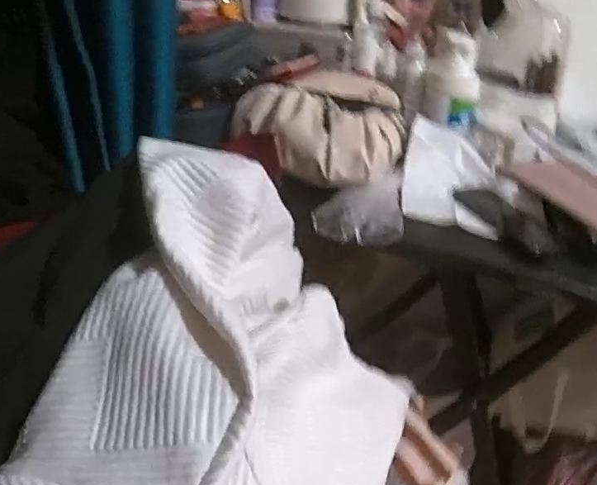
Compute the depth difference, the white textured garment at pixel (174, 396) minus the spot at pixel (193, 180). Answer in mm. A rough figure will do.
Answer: -114 millimetres
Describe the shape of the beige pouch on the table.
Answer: It is rounded and puffy, with gathered folds along its side.
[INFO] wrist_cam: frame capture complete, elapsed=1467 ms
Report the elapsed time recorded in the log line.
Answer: The elapsed time recorded is 1467 ms.
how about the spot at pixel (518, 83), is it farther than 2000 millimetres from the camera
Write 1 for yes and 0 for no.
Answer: 0
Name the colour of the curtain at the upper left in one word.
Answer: Teal
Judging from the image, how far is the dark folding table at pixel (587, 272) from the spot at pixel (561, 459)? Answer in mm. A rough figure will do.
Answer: 548 millimetres
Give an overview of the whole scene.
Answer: A white ribbed fabric item is bunched up in the foreground, in front of a dark table cluttered with bottles, a beige pouch, a piece of clear plastic and white paper. A curtain hangs at the upper left, and the area under the table is dim.
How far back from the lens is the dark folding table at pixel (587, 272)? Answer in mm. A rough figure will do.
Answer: 724 millimetres
